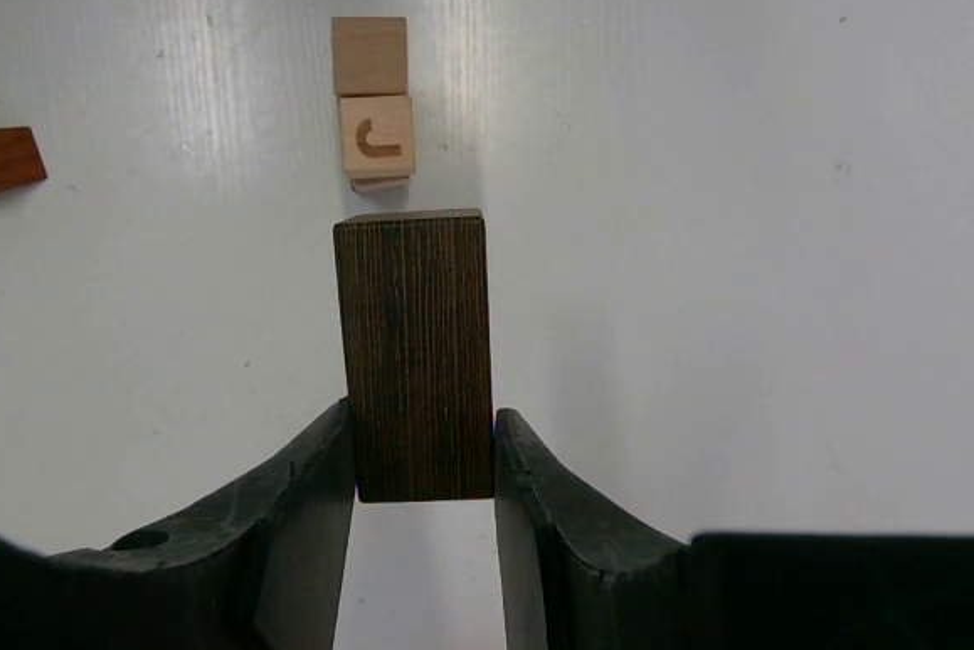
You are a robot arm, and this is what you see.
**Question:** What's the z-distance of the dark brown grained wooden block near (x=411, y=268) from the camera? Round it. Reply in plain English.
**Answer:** Depth: 13 centimeters.

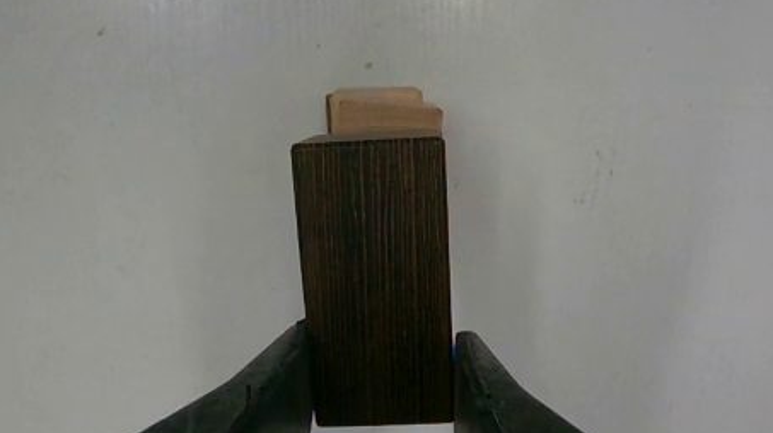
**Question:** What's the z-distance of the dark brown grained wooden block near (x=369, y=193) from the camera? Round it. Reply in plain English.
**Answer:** Depth: 13 centimeters.

